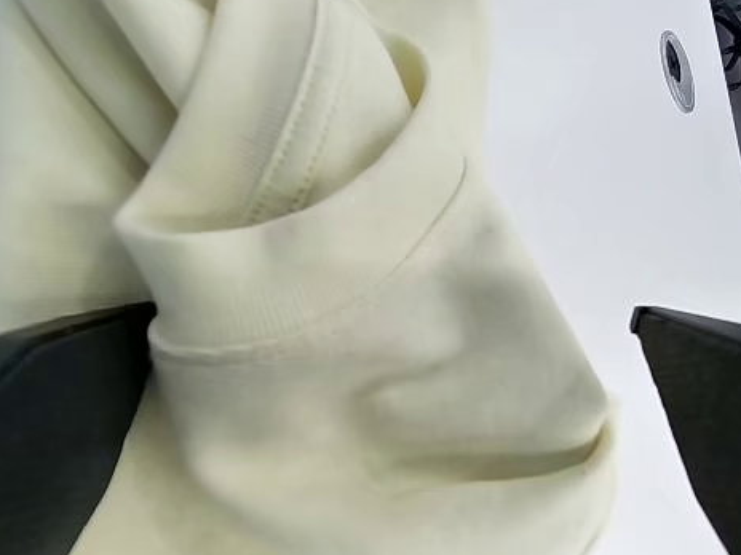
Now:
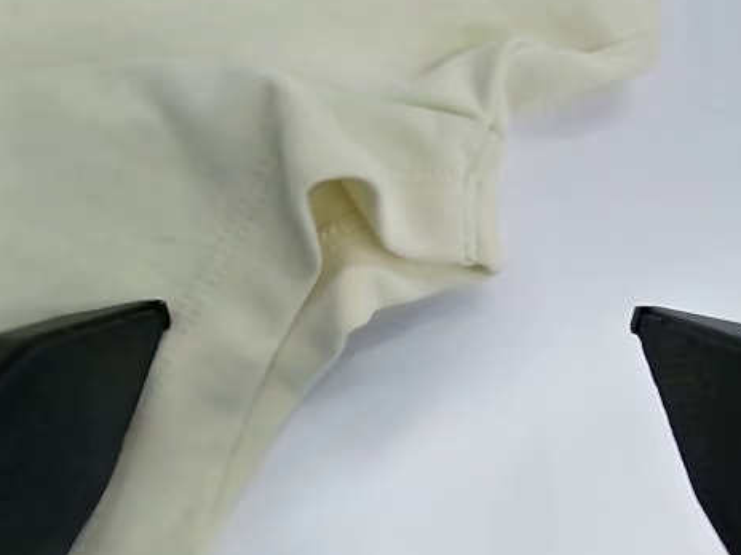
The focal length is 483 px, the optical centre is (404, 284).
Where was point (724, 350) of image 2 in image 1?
on the gripper
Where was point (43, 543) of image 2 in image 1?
on the gripper
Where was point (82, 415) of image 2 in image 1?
on the gripper
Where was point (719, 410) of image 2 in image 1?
on the gripper
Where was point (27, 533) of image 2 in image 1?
on the gripper
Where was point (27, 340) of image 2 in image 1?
on the gripper
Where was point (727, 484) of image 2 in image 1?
on the gripper
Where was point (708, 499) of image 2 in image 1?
on the gripper
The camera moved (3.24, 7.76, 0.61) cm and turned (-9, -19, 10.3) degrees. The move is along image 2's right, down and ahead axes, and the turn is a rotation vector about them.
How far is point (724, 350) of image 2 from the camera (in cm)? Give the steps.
Match in image 1: it moves with the camera, so can't triangulate
Depth ≈ 7.3 cm
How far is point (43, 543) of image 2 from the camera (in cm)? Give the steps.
Match in image 1: it moves with the camera, so can't triangulate
Depth ≈ 6.7 cm
